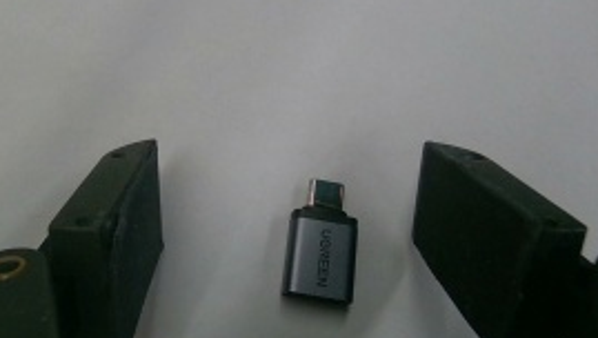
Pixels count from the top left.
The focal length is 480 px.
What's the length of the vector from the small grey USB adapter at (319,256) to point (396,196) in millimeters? 28 mm
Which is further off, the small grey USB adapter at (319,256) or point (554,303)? The small grey USB adapter at (319,256)
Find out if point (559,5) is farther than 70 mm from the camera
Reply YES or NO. YES
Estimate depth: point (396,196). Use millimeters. 119 mm
